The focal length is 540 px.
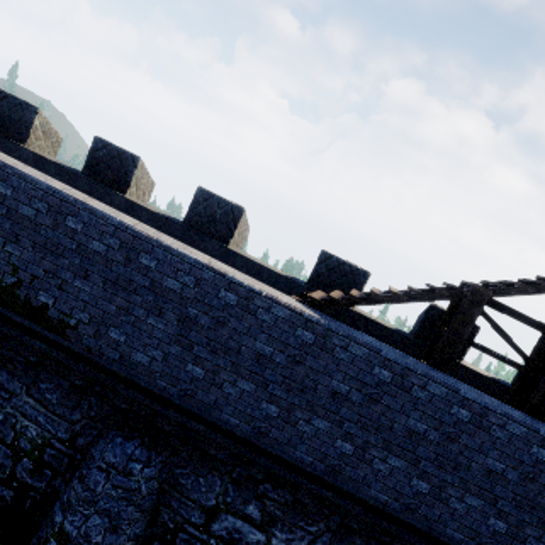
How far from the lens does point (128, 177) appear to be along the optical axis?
1470cm

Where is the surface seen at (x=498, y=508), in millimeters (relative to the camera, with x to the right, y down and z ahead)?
(3970, 4158, 8800)

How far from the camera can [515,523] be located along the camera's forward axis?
874cm

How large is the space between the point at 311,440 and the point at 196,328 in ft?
9.54

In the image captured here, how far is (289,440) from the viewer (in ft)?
31.3

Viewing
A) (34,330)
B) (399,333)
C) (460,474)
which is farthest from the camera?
(399,333)

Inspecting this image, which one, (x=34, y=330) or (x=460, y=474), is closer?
(x=460, y=474)

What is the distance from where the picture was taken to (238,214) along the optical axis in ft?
46.3

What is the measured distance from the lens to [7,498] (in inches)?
443

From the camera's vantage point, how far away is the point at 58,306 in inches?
409

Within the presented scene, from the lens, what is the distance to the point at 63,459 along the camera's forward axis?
36.0ft

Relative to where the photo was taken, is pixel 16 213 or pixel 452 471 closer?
pixel 452 471

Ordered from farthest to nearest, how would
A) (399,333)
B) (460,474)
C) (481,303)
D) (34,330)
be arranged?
(399,333)
(34,330)
(481,303)
(460,474)

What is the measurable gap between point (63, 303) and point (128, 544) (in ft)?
15.4

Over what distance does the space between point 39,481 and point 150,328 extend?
4.32 m

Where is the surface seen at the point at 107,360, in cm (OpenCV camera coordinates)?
(-303, 172, 1021)

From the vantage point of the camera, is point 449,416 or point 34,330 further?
point 34,330

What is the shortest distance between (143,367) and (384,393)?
174 inches

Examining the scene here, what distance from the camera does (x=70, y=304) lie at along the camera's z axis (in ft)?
33.9

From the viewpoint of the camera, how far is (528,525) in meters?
8.69

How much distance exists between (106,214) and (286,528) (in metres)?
6.81

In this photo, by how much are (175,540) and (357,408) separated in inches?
188

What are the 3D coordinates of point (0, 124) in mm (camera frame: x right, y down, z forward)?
(-7017, -3686, 15390)
